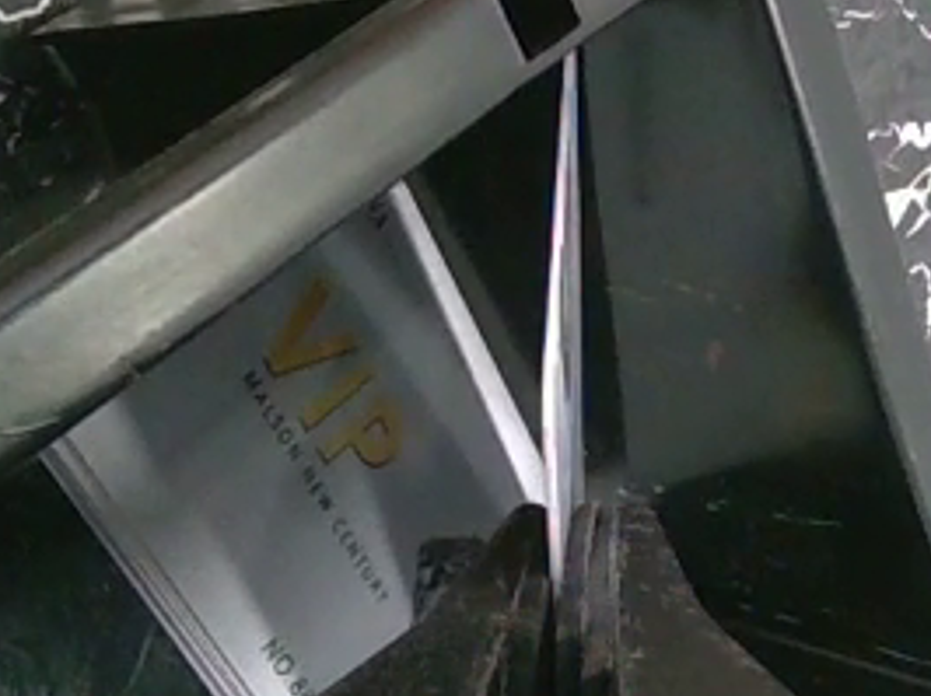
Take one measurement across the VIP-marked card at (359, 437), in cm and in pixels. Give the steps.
Actual size ≈ 5.5 cm
Edges: (144, 597), (481, 347)
Size in the image = √((481 - 144)² + (597 - 347)²) = 420 px
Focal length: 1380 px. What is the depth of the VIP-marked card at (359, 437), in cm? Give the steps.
Distance = focal length · actual size / size in the image = 1380 · 5.5 / 420 = 18.1 cm
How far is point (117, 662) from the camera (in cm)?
16.8
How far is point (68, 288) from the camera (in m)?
0.08
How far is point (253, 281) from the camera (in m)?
0.09
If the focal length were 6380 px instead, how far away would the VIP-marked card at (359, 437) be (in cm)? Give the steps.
Distance = focal length · actual size / size in the image = 6380 · 5.5 / 420 = 83.5 cm
